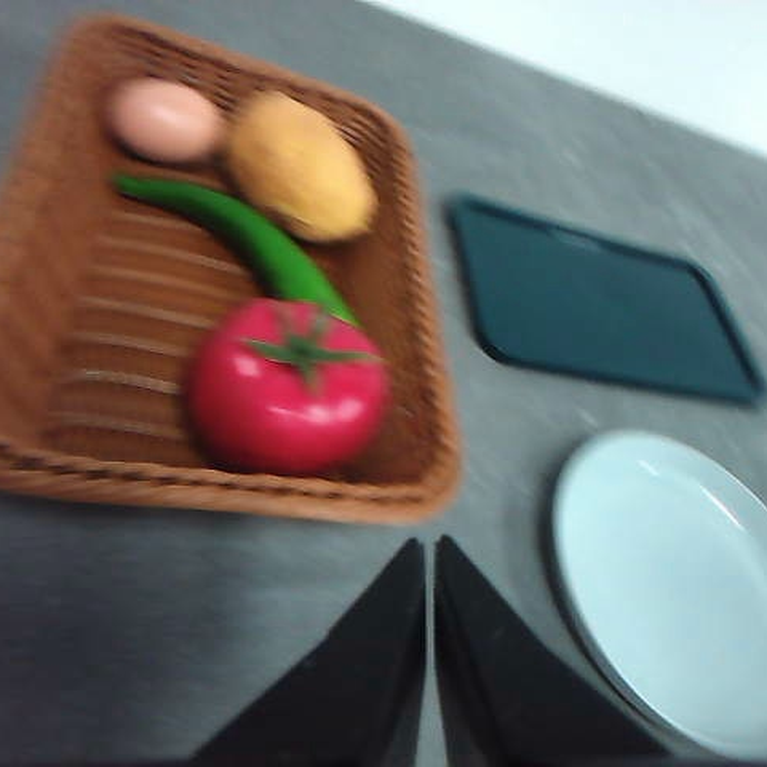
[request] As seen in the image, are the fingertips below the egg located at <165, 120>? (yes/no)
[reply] Yes.
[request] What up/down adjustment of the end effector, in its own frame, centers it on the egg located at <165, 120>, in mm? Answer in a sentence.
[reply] The up/down offset of the egg located at <165, 120> from the tool axis, in the gripper's own frame, is 67mm up.
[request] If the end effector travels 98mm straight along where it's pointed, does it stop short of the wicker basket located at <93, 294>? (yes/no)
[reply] yes
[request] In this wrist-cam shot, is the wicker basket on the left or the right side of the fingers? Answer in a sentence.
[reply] Horizontally, the wicker basket is offset from the gripper to the left.
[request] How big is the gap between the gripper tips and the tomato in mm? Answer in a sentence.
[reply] From the fingertips, the distance to the tomato comes to 168mm.
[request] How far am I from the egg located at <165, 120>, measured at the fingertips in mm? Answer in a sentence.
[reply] Distance from the claw tips to the egg located at <165, 120> is estimated at 344mm.
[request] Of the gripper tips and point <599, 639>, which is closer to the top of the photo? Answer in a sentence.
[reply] The gripper tips are nearer the top of the photo than point <599, 639>.
